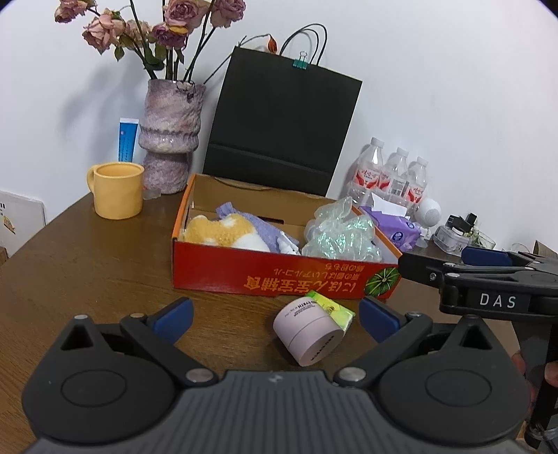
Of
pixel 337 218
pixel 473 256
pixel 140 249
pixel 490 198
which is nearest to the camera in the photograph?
pixel 473 256

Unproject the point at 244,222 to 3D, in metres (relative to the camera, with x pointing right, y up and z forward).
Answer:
(-0.044, 0.018, 0.364)

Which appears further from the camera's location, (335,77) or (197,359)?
(335,77)

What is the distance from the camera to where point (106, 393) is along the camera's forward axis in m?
0.044

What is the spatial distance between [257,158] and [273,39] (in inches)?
11.16

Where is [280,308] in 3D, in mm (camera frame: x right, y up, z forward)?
(5, -92, 319)

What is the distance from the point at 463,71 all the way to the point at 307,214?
0.637m

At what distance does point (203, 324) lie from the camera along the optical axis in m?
0.265

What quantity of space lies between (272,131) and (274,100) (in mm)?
60

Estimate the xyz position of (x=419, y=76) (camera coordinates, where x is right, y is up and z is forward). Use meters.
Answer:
(0.369, 0.412, 0.509)

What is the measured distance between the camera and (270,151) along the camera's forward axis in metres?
0.484

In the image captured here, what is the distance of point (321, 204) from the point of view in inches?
20.93

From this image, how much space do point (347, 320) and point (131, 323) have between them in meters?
0.267

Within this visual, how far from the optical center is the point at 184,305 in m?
0.123

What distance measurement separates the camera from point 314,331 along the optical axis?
227 millimetres

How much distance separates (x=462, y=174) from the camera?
64.2cm

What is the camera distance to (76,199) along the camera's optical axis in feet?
2.037

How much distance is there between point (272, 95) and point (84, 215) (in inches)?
16.01

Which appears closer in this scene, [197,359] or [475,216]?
[197,359]

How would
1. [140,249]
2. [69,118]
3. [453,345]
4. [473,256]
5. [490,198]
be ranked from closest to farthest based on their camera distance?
[453,345], [473,256], [140,249], [69,118], [490,198]

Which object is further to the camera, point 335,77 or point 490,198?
point 490,198

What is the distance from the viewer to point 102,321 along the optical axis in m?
0.219

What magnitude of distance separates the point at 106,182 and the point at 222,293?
265 mm
